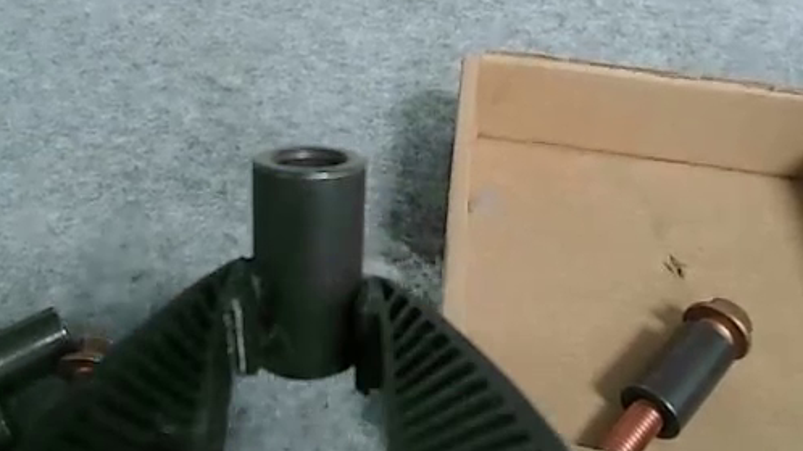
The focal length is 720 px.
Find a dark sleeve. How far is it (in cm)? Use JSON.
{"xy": [307, 237], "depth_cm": 11.9}
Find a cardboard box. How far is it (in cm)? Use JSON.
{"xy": [616, 108], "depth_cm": 29.0}
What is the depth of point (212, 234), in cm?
26.5
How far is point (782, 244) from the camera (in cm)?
27.0
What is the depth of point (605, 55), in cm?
36.2
